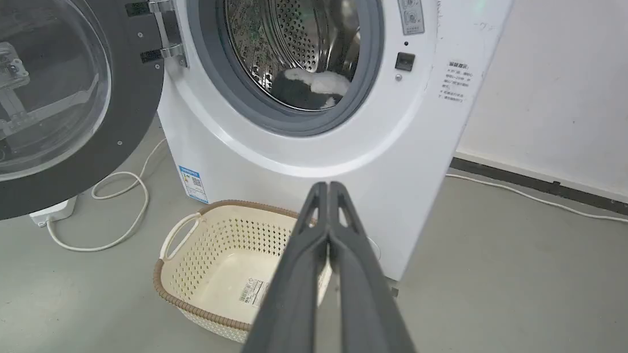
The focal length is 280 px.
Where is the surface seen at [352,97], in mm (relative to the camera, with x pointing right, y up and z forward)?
(58, 121, 423)

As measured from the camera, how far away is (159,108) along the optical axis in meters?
0.620

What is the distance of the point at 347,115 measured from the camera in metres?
0.447

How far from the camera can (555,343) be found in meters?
0.532

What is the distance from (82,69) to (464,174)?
3.336ft

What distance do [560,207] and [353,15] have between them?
0.846m

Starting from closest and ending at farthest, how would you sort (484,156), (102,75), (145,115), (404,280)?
(102,75) < (145,115) < (404,280) < (484,156)

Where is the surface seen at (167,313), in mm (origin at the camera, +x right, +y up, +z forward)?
(-301, -283, 576)

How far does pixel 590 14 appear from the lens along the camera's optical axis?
599 millimetres

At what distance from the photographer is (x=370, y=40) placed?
36.5 cm

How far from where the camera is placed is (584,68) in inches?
26.00

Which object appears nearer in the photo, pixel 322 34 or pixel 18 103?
pixel 18 103

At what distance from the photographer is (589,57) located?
643 mm

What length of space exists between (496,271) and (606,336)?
9.31 inches

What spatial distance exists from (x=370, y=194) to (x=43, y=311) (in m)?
0.716

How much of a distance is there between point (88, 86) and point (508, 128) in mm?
1005

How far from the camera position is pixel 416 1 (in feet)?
1.048

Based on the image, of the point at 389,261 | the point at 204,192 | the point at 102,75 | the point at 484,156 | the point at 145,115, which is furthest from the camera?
the point at 484,156

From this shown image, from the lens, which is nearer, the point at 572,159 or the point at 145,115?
the point at 145,115

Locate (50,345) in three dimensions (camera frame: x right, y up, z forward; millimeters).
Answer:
(-507, -326, 520)

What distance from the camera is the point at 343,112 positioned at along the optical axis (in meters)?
0.446

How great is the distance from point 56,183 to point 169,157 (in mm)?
560

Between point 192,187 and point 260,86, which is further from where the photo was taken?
point 192,187
